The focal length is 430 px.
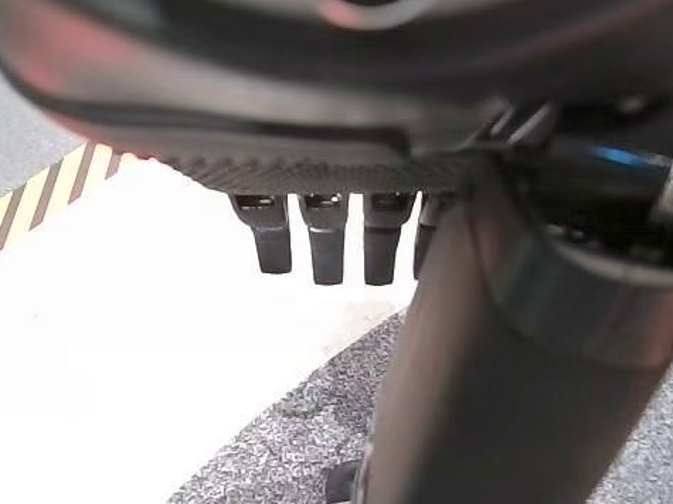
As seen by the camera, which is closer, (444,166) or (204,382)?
(444,166)

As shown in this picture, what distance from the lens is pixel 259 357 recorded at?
0.480 metres

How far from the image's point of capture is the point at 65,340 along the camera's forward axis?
50.6 cm

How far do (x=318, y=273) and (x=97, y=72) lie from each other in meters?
0.131

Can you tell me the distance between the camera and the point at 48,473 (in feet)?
1.455

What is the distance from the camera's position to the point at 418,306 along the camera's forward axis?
6.1 cm

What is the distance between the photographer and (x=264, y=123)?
0.192 ft

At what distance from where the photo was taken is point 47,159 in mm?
638

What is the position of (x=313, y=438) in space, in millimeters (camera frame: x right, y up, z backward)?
(-24, -198, -436)

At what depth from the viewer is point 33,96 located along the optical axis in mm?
61

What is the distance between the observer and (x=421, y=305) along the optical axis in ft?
0.198

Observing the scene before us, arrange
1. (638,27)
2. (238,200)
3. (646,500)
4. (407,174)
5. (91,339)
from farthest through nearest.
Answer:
(91,339) → (646,500) → (238,200) → (407,174) → (638,27)

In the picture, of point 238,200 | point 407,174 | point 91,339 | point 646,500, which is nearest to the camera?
point 407,174

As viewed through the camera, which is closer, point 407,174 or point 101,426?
point 407,174

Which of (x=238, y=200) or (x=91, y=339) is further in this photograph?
(x=91, y=339)

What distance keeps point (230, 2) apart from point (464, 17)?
0.025m

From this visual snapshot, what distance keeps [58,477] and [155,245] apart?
0.275 meters

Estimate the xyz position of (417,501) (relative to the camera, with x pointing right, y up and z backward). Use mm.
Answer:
(12, -37, -59)

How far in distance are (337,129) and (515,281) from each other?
30 mm

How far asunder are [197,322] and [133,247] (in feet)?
0.444

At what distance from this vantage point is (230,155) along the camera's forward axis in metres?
0.067

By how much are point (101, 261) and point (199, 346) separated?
173 millimetres

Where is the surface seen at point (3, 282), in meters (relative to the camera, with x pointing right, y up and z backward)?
(-0.407, -0.040, -0.545)
